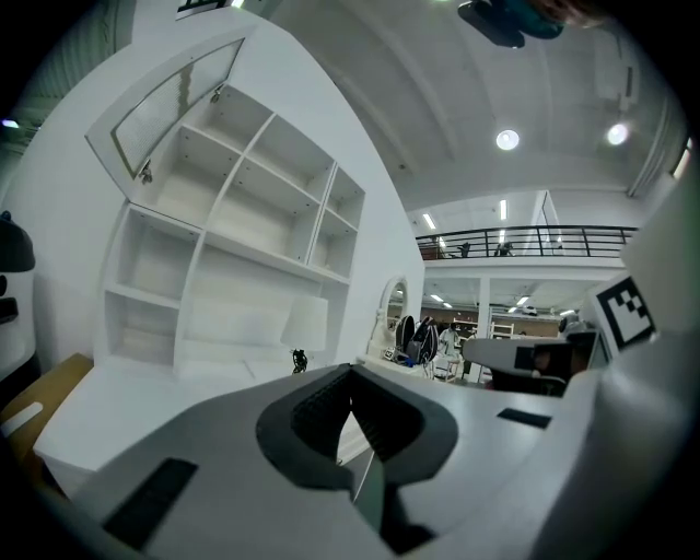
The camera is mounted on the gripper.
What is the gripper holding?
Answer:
The gripper doesn't appear to be holding anything.
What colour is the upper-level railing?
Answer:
The railing is black.
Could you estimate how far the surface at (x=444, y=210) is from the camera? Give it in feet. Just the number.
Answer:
16.9
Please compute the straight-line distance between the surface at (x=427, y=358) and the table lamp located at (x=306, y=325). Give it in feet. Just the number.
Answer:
4.1
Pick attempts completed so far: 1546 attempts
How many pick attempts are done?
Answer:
1546 attempts
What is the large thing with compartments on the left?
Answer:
A shelving unit
